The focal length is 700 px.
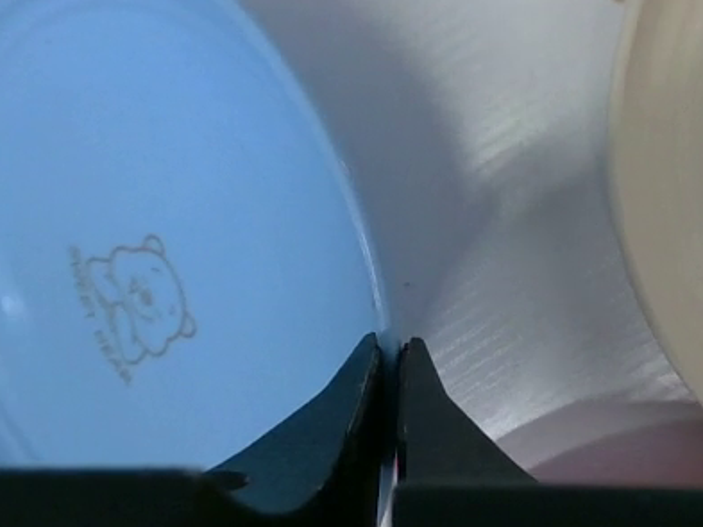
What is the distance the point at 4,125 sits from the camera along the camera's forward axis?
0.672ft

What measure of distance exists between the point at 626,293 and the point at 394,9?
3.84 inches

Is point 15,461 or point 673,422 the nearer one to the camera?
point 673,422

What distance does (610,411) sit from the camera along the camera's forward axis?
0.187m

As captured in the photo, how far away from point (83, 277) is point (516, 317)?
4.90 inches

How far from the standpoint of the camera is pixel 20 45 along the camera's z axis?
190 mm

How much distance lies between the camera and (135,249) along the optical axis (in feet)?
0.649

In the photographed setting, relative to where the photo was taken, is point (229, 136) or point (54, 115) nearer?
point (229, 136)

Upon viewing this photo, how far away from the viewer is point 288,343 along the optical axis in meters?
0.177

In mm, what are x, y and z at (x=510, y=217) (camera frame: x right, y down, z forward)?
(43, -13, 186)

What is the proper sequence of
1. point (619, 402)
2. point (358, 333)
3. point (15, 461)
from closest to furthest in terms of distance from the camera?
point (358, 333)
point (619, 402)
point (15, 461)

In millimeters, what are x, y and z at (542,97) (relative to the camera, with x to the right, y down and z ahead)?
(49, -43, 177)

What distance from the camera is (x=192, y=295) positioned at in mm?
192

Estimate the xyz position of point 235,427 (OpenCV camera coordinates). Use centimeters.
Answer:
(-3.1, 4.4, 19.3)

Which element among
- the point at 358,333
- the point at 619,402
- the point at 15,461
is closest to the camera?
the point at 358,333

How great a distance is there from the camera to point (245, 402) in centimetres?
18.9

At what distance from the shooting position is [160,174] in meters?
0.185

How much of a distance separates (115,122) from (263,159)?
4.6 cm

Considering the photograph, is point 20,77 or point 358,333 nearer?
point 358,333

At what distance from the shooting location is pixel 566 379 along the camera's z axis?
0.622 ft

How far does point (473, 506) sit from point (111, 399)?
0.660ft

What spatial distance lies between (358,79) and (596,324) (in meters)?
0.093

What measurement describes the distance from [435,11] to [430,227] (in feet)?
0.188
